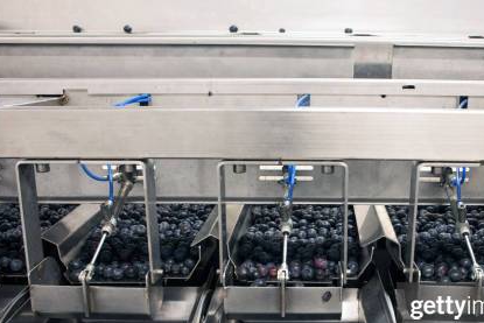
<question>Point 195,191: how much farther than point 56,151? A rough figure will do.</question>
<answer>Approximately 168mm</answer>
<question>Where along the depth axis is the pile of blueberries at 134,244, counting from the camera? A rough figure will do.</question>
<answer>Approximately 823mm</answer>
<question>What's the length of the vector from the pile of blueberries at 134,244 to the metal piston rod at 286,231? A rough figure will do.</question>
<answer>Approximately 231mm</answer>
